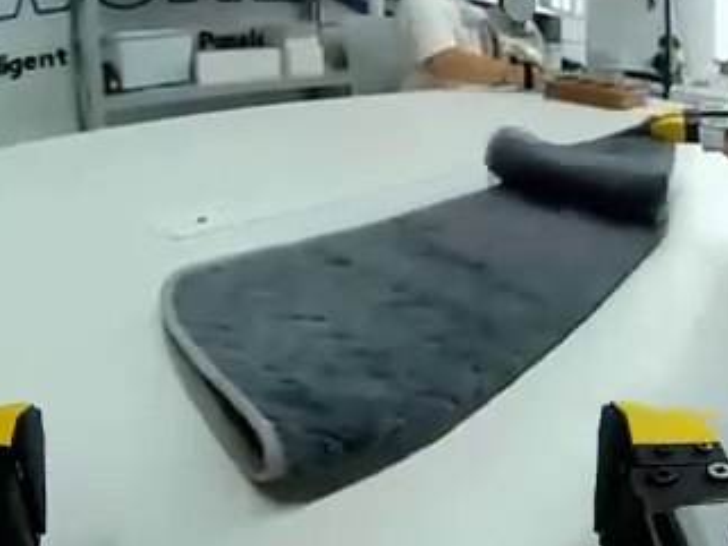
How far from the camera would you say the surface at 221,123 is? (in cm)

I'd estimate 82.0 cm.

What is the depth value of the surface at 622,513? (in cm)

Estimated at 7.7 cm.

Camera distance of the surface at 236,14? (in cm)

The depth is 246.0 cm.

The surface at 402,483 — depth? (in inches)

I'd estimate 6.3 in.

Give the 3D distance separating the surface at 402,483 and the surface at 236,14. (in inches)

About 113.8 in apart.

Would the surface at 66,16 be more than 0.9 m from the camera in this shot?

yes

